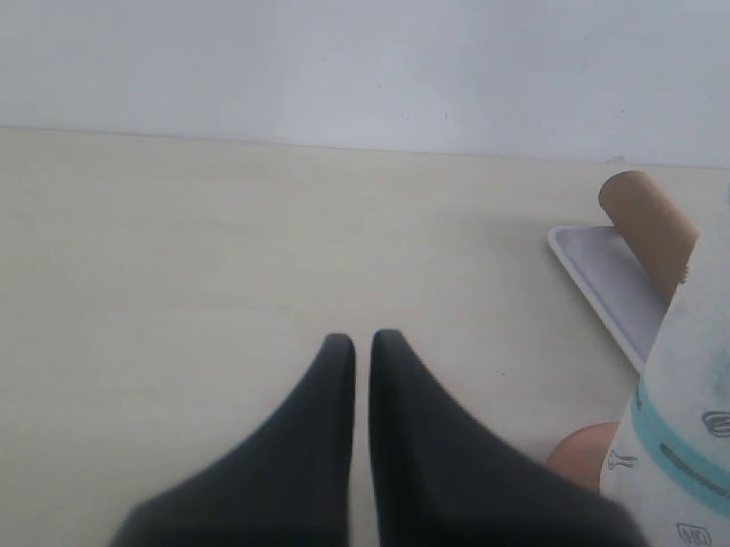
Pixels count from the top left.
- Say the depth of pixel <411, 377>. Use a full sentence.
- The estimated depth of pixel <411, 377> from the camera is 94 millimeters.
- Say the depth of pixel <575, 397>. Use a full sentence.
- The estimated depth of pixel <575, 397> from the camera is 365 millimeters.
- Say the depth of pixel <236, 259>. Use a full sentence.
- The estimated depth of pixel <236, 259> from the camera is 463 millimeters.
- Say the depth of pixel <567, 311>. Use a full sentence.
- The estimated depth of pixel <567, 311> from the camera is 441 millimeters.
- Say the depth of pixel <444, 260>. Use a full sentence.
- The estimated depth of pixel <444, 260> from the camera is 487 millimeters.
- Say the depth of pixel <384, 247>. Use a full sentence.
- The estimated depth of pixel <384, 247> from the camera is 497 millimeters.
